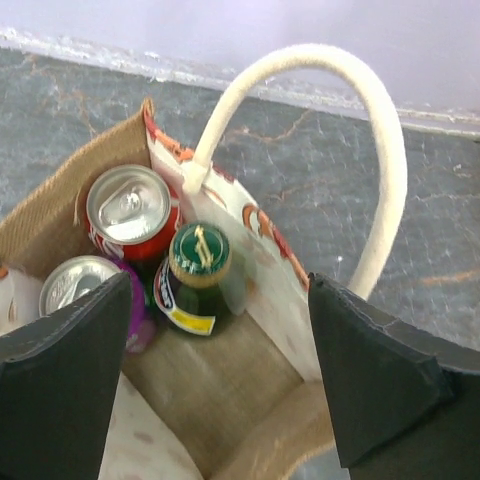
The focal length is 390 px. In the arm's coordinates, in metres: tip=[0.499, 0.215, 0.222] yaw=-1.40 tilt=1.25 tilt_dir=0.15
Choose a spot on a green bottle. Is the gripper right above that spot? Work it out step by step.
Green bottle: pixel (199, 255)
Where the gripper would land: (211, 321)
Error right in the picture ≈ -0.007 m
Error up in the picture ≈ 0.016 m
Picture right, in the arm's axes = (cos(yaw), sin(yaw)) = (cos(-1.40), sin(-1.40)) = (0.170, -0.985)
Picture up, in the arm's axes = (-sin(yaw), cos(yaw)) = (0.985, 0.170)
Move = error right × picture right + error up × picture up = -0.007 × (0.170, -0.985) + 0.016 × (0.985, 0.170) = (0.015, 0.010) m
Target = tip + move = (0.499, 0.215) + (0.015, 0.010) = (0.514, 0.225) m
Distance to move = √(0.015² + 0.010²) = 0.018 m
Lined up (within 0.02 m)? 0.018 < 0.02, so yes
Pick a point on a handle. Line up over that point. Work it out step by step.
Handle: pixel (389, 150)
Where the gripper would land: (211, 321)
Error right in the picture ≈ 0.058 m
Error up in the picture ≈ 0.040 m
Picture right, in the arm's axes = (cos(yaw), sin(yaw)) = (cos(-1.40), sin(-1.40)) = (0.170, -0.985)
Picture up, in the arm's axes = (-sin(yaw), cos(yaw)) = (0.985, 0.170)
Move = error right × picture right + error up × picture up = 0.058 × (0.170, -0.985) + 0.040 × (0.985, 0.170) = (0.049, -0.050) m
Target = tip + move = (0.499, 0.215) + (0.049, -0.050) = (0.548, 0.165) m
Distance to move = √(0.049² + (-0.050)²) = 0.070 m
Lined up to begin with (within 0.02 m)? 0.070 ≥ 0.02, so no
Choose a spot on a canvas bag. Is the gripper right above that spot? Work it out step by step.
Canvas bag: pixel (35, 221)
Where the gripper would land: (211, 321)
Error right in the picture ≈ -0.102 m
Error up in the picture ≈ 0.053 m
Picture right, in the arm's axes = (cos(yaw), sin(yaw)) = (cos(-1.40), sin(-1.40)) = (0.170, -0.985)
Picture up, in the arm's axes = (-sin(yaw), cos(yaw)) = (0.985, 0.170)
Move = error right × picture right + error up × picture up = -0.102 × (0.170, -0.985) + 0.053 × (0.985, 0.170) = (0.035, 0.109) m
Target = tip + move = (0.499, 0.215) + (0.035, 0.109) = (0.534, 0.324) m
Distance to move = √(0.035² + 0.109²) = 0.114 m
Lined up (within 0.02 m)? 0.114 ≥ 0.02, so no
